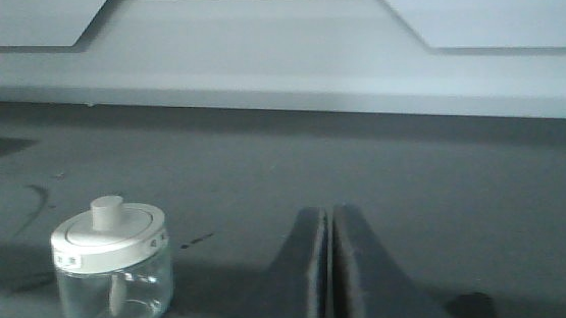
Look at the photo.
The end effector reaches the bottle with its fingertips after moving 14.7 centimetres left, 14.6 centimetres down and 20.1 centimetres forward.
